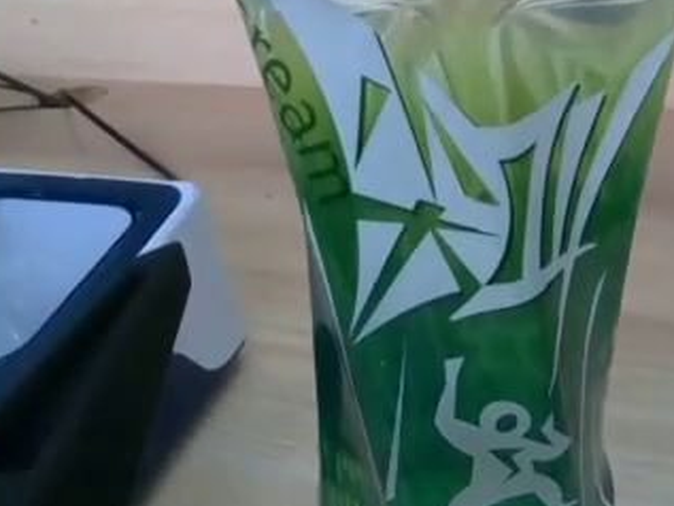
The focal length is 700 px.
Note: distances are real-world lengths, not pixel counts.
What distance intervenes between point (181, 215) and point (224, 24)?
32.8 cm

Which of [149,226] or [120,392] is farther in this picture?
[149,226]

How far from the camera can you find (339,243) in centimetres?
10.2

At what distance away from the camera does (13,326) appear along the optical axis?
18.6cm

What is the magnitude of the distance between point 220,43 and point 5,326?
360mm

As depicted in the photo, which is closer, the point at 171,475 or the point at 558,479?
the point at 558,479

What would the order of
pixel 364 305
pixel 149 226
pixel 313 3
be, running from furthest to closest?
pixel 149 226
pixel 364 305
pixel 313 3

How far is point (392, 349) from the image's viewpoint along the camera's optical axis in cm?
10.6

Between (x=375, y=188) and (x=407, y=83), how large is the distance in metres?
0.015

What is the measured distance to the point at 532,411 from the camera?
0.112 metres

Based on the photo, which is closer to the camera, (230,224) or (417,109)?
(417,109)

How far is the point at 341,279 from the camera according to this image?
0.105 metres

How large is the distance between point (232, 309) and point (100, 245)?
46mm

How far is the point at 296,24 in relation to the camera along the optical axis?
8.5 centimetres

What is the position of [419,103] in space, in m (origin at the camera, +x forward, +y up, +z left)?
(0.086, 0.018, -0.010)

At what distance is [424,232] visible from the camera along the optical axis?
0.095m

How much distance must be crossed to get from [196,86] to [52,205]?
31.8 centimetres

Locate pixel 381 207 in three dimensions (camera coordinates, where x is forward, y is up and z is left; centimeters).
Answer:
(9.5, 0.6, -0.6)

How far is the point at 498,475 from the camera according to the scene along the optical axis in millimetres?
118

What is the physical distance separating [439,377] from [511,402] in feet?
0.044

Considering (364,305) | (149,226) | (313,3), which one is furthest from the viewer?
(149,226)

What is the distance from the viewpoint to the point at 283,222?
33.8 centimetres

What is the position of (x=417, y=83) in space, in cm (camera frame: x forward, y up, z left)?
(8.5, 2.0, -1.0)
